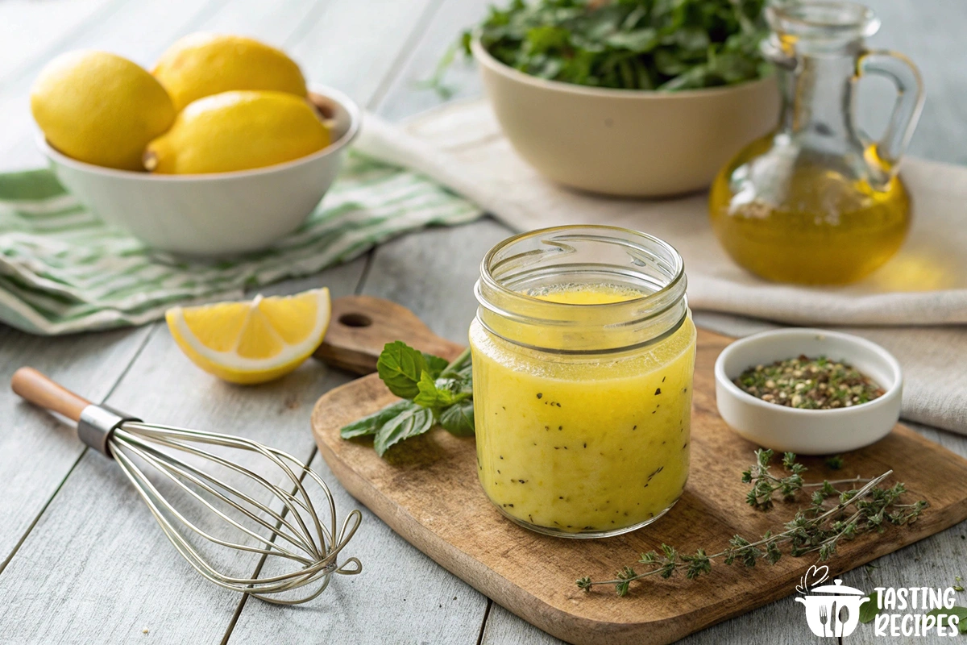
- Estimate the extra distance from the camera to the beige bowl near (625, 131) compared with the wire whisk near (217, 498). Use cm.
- The beige bowl near (625, 131) is more remote from the camera than the wire whisk near (217, 498) by 17.2cm.
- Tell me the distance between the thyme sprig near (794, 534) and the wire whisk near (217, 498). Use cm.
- The actual distance between the thyme sprig near (794, 534) and the wire whisk near (217, 498) is close to 22.8cm.
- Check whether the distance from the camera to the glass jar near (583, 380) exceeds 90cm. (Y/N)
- N
